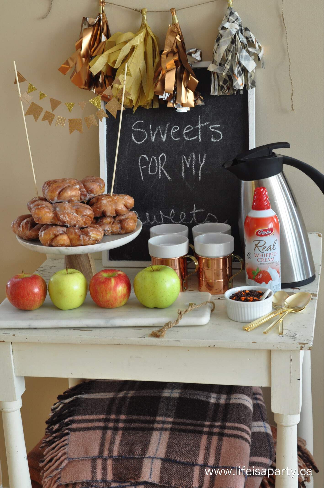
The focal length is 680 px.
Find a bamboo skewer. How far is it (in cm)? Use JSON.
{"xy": [25, 128], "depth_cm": 136.6}
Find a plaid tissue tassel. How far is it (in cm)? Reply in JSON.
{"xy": [234, 56], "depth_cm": 138.9}
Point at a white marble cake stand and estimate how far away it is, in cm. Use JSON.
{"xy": [84, 251], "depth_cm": 128.0}
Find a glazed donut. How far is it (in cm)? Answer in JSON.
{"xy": [60, 213], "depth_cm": 127.4}
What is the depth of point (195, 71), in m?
1.46
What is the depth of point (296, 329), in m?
1.19
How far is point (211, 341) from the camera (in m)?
1.17
